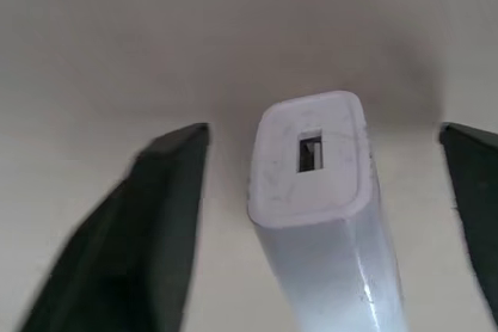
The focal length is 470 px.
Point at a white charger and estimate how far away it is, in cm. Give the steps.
Position in the image: (308, 176)
Opposite edges: (263, 248), (384, 222)
Span in pixels = √((384 - 263)² + (248 - 222)²) = 124 px
Actual span ≈ 2.2 cm
Depth = focal length · actual span / span in pixels = 470 · 2.2 / 124 = 8.3 cm
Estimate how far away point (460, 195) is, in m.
0.10
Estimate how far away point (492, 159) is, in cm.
8.3
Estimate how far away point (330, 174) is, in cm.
8.5
